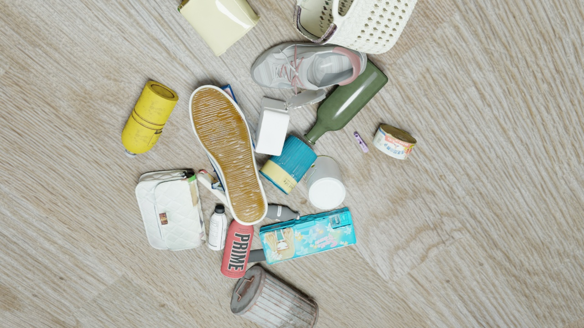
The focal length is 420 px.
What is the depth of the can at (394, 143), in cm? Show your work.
Endpoints: (376, 132), (412, 150)
True size ≈ 8.7 cm
Apparent size = √((412 − 376)² + (150 − 132)²) = 40 px
Distance from the camera = focal length × true size / apparent size = 420 × 8.7 / 40 = 91.3 cm
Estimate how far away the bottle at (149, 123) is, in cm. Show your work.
Endpoints: (165, 85), (129, 157)
True size ≈ 16.6 cm
Apparent size = √((165 − 129)² + (157 − 85)²) = 80 px
Distance from the camera = focal length × true size / apparent size = 420 × 16.6 / 80 = 87.2 cm
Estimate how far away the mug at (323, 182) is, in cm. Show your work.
Endpoints: (325, 155), (325, 210)
True size ≈ 12.1 cm
Apparent size = 210 − 155 = 55 px
Distance from the camera = focal length × true size / apparent size = 420 × 12.1 / 55 = 92.4 cm
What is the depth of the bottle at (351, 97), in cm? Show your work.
Endpoints: (378, 68), (307, 140)
True size ≈ 21.1 cm
Apparent size = √((378 − 307)² + (140 − 68)²) = 101 px
Distance from the camera = focal length × true size / apparent size = 420 × 21.1 / 101 = 87.7 cm
